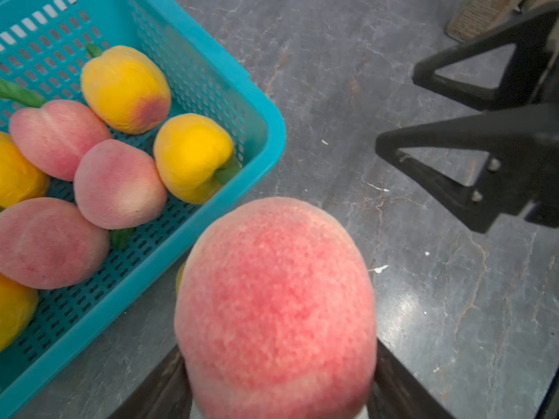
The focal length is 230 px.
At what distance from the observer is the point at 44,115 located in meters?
0.20

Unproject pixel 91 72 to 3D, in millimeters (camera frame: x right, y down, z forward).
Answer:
(-176, -120, 218)

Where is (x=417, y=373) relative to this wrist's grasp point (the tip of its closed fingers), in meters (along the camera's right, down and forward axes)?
(0.137, 0.101, 0.136)

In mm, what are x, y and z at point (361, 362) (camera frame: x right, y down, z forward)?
(25, 43, 71)

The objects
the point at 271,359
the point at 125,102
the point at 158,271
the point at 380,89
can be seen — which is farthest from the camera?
the point at 380,89

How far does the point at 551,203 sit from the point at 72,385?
0.39 meters

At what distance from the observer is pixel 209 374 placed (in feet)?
0.22

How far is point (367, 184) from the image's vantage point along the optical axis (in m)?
0.28

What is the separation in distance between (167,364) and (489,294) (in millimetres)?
316

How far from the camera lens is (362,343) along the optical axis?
72mm

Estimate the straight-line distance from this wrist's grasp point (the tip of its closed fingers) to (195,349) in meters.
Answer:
0.04

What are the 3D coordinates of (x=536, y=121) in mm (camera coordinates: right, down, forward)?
(107, -34, 99)

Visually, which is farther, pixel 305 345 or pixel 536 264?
pixel 536 264

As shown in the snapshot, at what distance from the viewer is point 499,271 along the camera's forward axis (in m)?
0.26

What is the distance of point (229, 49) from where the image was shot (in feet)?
1.03

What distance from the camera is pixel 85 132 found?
218 millimetres

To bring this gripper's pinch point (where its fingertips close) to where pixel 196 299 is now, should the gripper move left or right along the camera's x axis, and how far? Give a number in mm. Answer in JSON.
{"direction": "left", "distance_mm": 25}

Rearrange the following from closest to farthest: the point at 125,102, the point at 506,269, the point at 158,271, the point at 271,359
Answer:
the point at 271,359
the point at 158,271
the point at 125,102
the point at 506,269

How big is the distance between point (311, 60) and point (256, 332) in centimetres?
33.6

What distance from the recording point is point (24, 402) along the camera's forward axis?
12.8cm

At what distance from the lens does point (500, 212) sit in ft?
0.41

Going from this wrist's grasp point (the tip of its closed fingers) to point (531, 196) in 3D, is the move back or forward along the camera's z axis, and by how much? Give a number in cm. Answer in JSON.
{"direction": "forward", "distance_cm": 1.9}

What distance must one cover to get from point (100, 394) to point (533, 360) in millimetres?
429

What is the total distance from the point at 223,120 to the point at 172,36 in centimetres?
7.4

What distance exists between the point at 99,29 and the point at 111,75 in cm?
7.0

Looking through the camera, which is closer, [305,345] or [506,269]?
[305,345]
